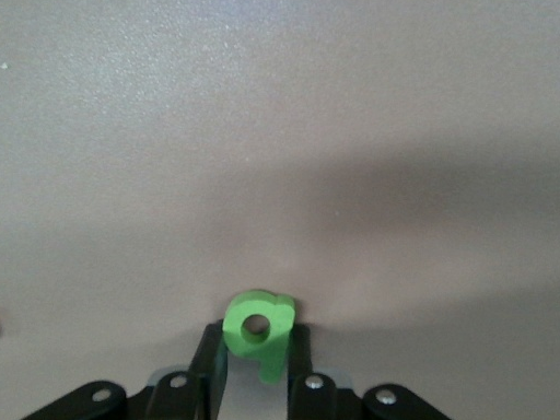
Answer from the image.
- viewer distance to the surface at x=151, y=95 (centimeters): 14.8
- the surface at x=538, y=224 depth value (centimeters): 14.0
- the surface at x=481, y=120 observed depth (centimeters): 13.6
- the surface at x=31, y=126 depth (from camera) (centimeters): 15.6
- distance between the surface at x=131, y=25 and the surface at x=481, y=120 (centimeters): 12.2
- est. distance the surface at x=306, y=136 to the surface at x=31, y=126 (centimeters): 10.2
